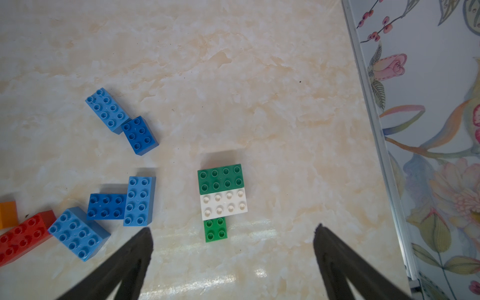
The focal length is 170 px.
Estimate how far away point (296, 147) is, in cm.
31.0
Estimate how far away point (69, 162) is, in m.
0.259
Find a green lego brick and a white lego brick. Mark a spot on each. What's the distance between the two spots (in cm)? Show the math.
Green lego brick: pixel (224, 178), depth: about 24.4 cm
White lego brick: pixel (224, 203), depth: about 23.7 cm
Offset in the image plane: about 3.2 cm
Depth offset = 24.4 - 23.7 = 0.7 cm
Straight-line distance = sqrt(offset in the image plane^2 + depth offset^2) = sqrt(3.2^2 + 0.7^2) = 3.3 cm
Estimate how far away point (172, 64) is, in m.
0.312
